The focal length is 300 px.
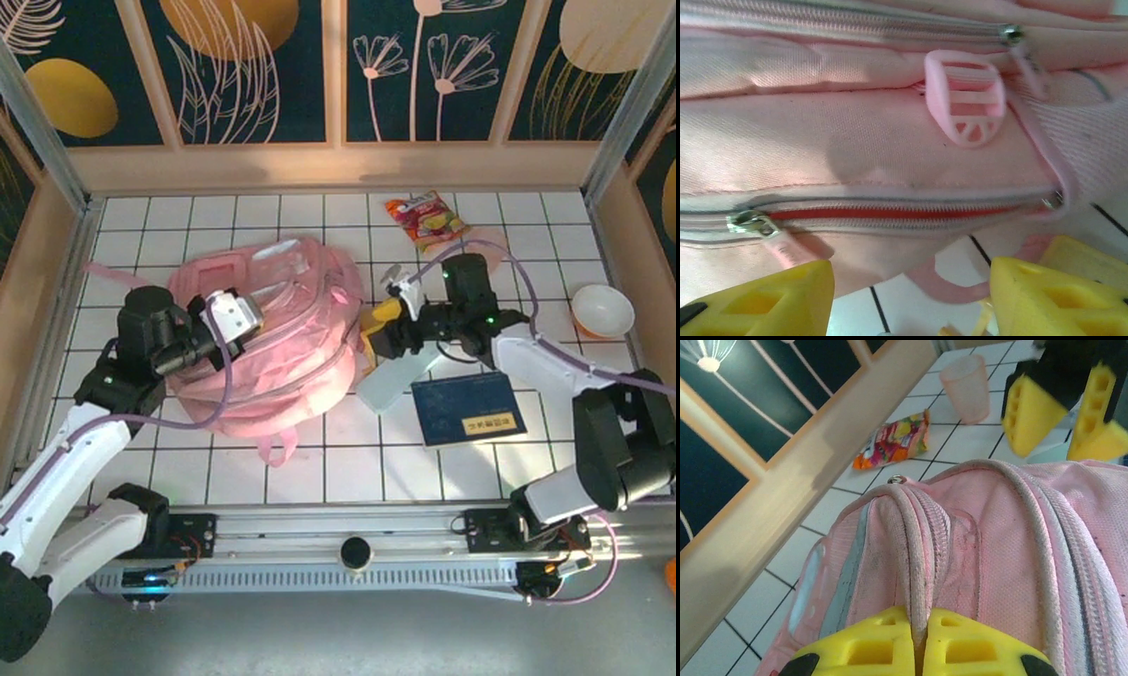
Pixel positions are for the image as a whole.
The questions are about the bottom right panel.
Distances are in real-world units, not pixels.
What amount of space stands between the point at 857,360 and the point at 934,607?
2.255ft

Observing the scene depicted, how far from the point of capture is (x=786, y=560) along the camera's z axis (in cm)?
53.3

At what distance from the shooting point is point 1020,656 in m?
0.063

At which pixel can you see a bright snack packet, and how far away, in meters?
[891,443], 0.562 meters

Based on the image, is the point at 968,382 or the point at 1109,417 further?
the point at 968,382

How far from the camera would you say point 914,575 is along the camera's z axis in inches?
3.25

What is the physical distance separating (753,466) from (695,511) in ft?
0.390

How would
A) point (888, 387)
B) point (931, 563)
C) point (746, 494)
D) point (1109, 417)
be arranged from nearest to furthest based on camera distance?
point (931, 563) < point (1109, 417) < point (746, 494) < point (888, 387)

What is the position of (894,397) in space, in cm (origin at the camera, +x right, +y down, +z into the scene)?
(-2.4, -27.8, 76.3)

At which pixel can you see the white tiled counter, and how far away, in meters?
(970,444), 0.519 meters

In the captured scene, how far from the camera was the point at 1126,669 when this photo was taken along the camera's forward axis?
0.069 m

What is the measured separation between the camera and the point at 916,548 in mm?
87

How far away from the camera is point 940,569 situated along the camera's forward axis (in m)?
0.090

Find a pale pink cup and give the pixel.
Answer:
[964, 386]

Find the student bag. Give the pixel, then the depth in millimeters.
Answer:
[1024,559], 90 millimeters

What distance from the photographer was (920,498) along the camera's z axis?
0.102m

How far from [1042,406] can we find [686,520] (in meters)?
0.523

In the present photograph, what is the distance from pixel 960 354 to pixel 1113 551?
0.788 metres

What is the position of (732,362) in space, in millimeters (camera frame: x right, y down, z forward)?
(-277, -235, 490)

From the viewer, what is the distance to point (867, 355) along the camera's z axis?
68.4cm

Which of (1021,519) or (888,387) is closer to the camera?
(1021,519)
